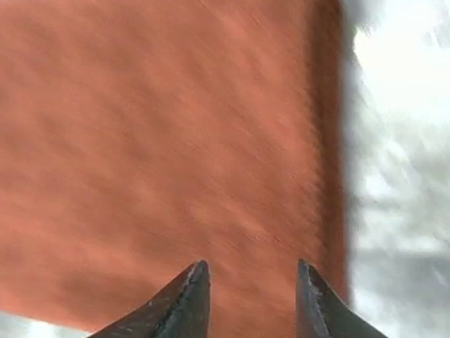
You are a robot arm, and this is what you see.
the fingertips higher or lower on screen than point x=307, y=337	higher
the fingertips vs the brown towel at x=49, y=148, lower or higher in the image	lower
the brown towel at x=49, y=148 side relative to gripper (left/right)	left
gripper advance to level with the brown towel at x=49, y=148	8.0 centimetres
